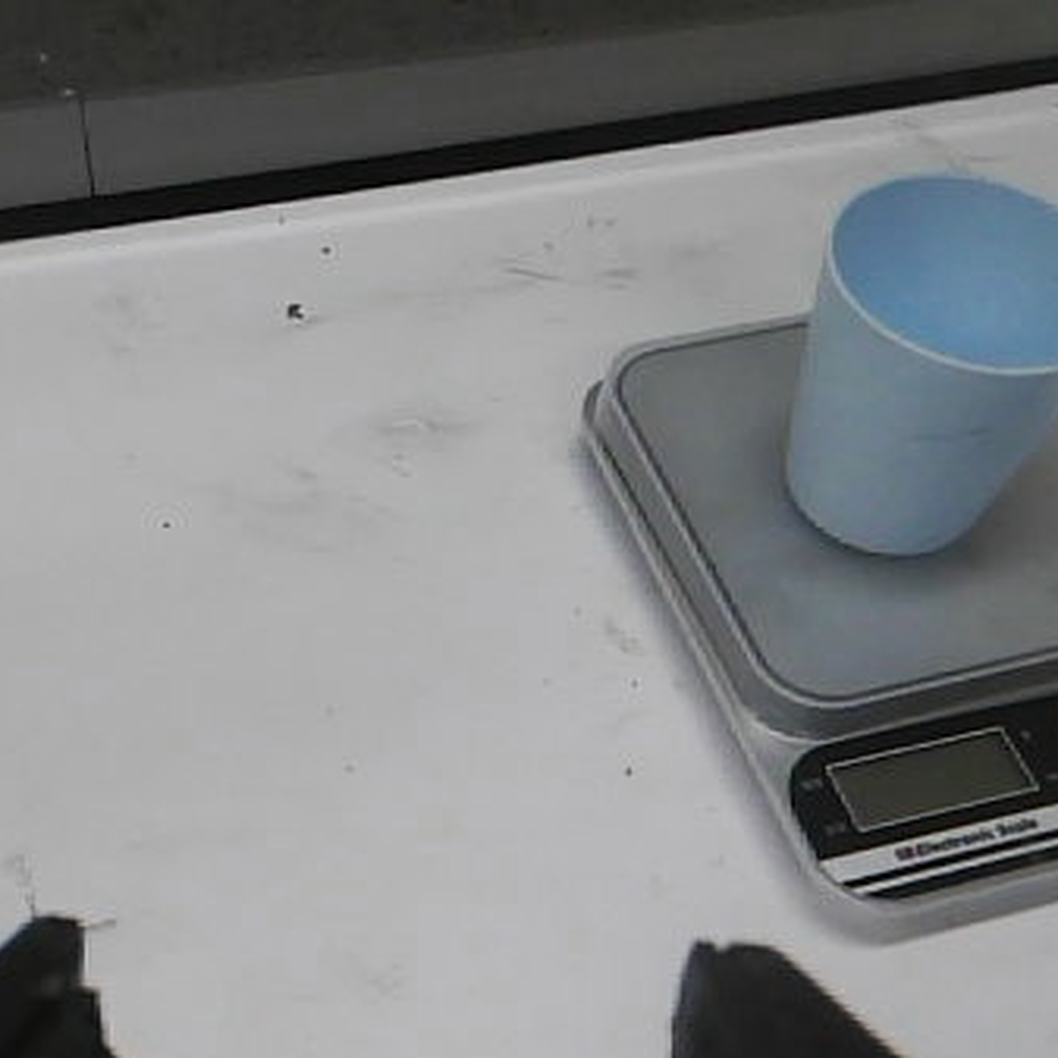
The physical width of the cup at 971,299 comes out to 0.071 meters.
